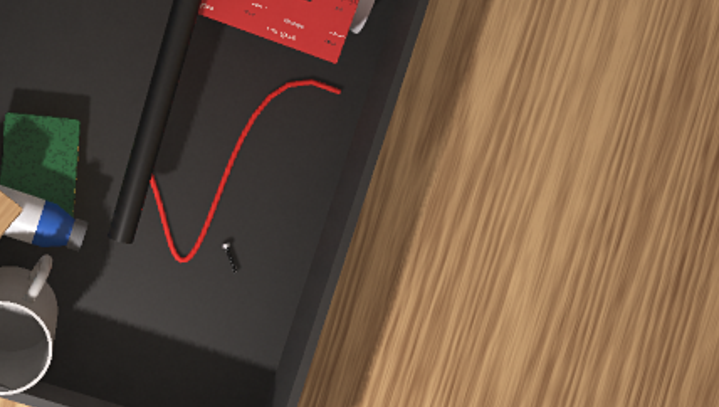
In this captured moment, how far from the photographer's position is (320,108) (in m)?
1.322

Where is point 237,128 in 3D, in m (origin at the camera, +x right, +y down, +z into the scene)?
(-0.126, -0.077, 1.304)

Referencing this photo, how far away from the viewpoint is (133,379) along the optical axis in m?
1.277

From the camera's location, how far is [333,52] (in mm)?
1204

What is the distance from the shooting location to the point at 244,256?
4.274 ft

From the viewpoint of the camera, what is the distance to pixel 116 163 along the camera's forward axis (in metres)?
1.278

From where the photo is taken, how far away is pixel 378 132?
47.81 inches

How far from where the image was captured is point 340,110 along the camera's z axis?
132.6 cm

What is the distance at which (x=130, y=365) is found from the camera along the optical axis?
1.276 metres

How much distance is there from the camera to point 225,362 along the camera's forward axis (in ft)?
4.254
